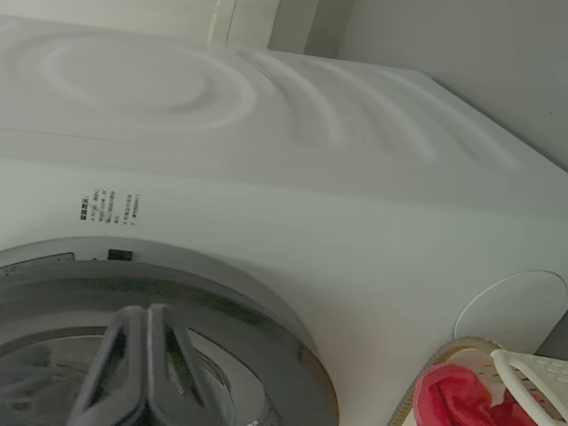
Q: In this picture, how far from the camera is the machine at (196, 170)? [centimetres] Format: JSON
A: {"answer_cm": 42.7}
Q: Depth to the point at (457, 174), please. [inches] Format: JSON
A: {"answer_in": 20.9}
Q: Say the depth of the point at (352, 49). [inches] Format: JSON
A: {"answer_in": 43.7}
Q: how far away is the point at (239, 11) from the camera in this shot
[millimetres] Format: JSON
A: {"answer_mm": 1214}
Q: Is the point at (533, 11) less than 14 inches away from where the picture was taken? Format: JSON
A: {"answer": false}
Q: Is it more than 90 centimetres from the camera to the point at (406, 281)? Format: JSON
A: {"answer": false}
